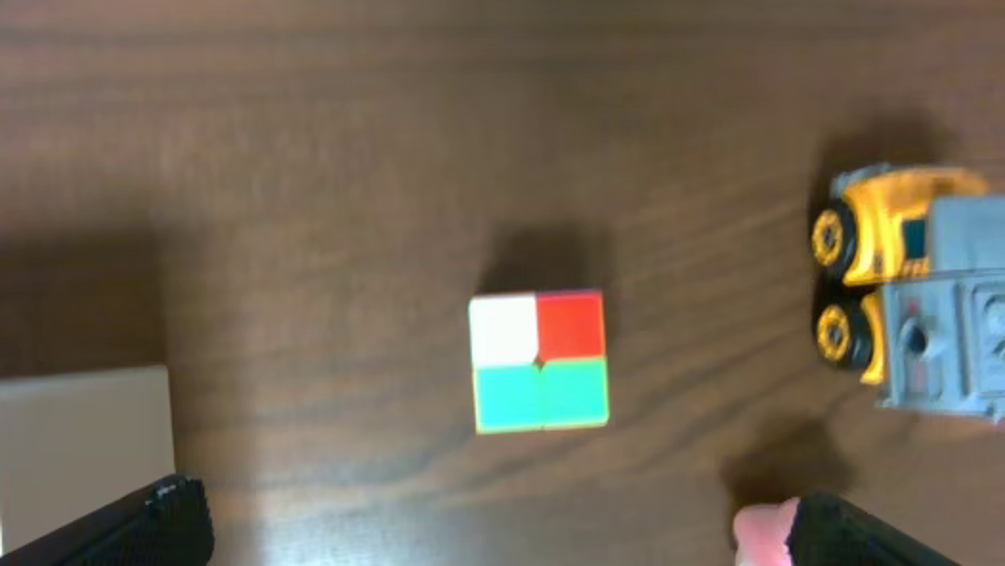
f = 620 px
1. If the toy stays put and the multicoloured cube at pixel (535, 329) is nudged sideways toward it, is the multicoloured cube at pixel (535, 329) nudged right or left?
Right.
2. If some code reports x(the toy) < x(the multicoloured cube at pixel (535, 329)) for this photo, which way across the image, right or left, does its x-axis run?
Left.
